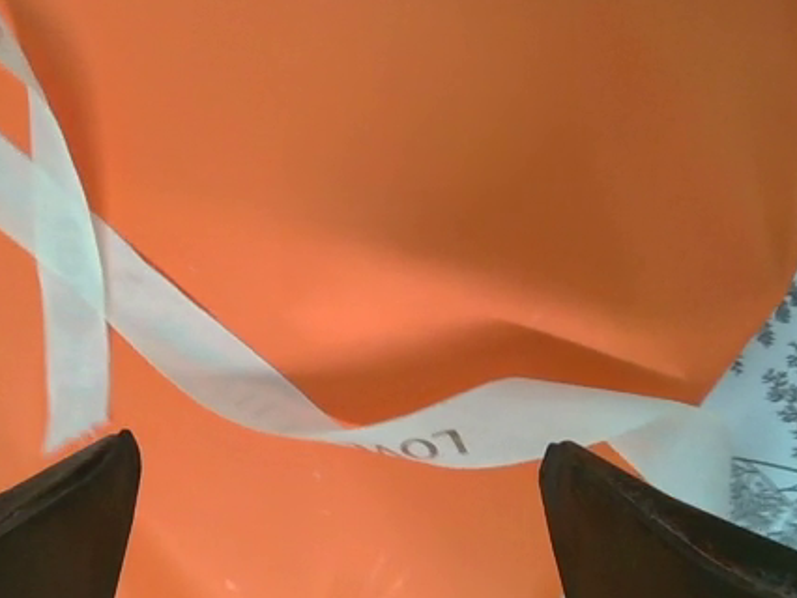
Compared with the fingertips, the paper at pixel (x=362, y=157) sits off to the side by 0.005 m to the right.
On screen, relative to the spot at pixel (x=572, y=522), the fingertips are higher.
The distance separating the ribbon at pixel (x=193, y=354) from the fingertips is 0.092 m.
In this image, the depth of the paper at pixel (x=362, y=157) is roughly 0.195 m.
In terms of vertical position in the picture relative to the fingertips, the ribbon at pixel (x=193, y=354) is further up.
